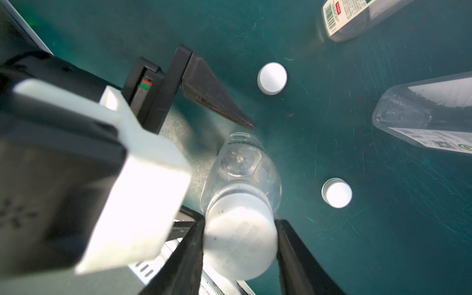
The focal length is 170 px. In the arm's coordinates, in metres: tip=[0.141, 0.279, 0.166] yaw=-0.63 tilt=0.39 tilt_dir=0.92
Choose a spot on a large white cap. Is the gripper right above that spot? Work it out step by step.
Large white cap: at (240, 234)
Where the gripper would land: (237, 232)
Offset right in the image: about 0.001 m
Offset up in the image: about 0.009 m
Image right, in the arm's axes = (cos(yaw), sin(yaw)) = (cos(-0.63), sin(-0.63)) = (0.808, -0.589)
Image up, in the arm's axes = (-sin(yaw), cos(yaw)) = (0.589, 0.808)
Move = offset right * image right + offset up * image up = 0.001 * (0.808, -0.589) + 0.009 * (0.589, 0.808) = (0.006, 0.007) m
Target = tip + move = (0.141, 0.279) + (0.006, 0.007) = (0.147, 0.286) m
Distance to move = sqrt(0.006^2 + 0.007^2) = 0.009 m
Lined up (within 0.02 m)? 0.009 < 0.02, so yes
